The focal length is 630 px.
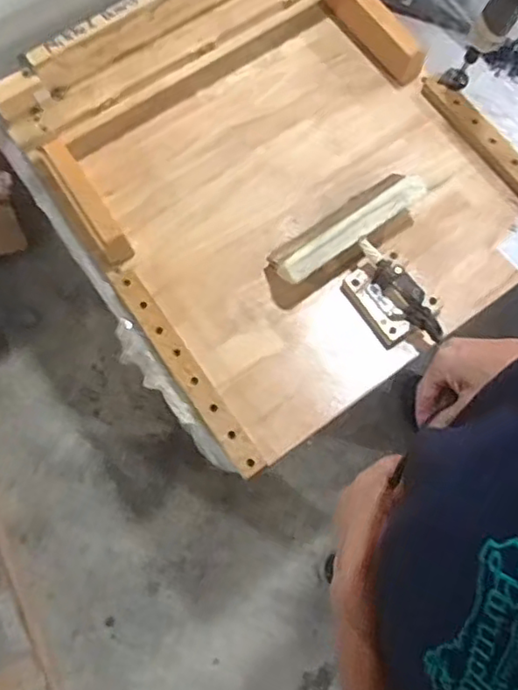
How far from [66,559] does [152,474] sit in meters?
0.259

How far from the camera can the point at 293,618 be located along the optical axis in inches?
54.95

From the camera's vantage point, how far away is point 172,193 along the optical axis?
2.760ft

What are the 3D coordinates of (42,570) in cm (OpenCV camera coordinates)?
(-47.9, 49.7, 144.6)

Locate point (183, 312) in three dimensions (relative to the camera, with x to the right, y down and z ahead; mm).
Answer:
(-95, -43, 792)

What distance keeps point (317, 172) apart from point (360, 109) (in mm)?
114

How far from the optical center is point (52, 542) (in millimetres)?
1457

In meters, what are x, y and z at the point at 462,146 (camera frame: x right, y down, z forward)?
(0.278, -0.272, 0.832)

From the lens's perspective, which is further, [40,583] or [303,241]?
[40,583]

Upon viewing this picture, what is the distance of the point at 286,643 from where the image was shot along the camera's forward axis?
1385 mm

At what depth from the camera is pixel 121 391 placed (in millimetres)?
1565

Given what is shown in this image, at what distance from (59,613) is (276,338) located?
98.2cm

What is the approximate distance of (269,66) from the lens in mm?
889

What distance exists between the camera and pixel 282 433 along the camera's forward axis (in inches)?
29.81

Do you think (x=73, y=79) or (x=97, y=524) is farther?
(x=97, y=524)

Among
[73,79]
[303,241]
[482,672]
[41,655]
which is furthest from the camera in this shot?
[41,655]

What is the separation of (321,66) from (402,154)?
0.179 meters

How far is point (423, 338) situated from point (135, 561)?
37.81 inches

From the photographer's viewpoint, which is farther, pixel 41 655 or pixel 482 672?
pixel 41 655

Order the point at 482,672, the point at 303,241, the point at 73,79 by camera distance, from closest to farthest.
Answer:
the point at 482,672 → the point at 303,241 → the point at 73,79

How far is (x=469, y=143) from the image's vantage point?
0.830 metres

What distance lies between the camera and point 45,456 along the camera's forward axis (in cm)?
148.8

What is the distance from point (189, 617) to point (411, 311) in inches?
38.58
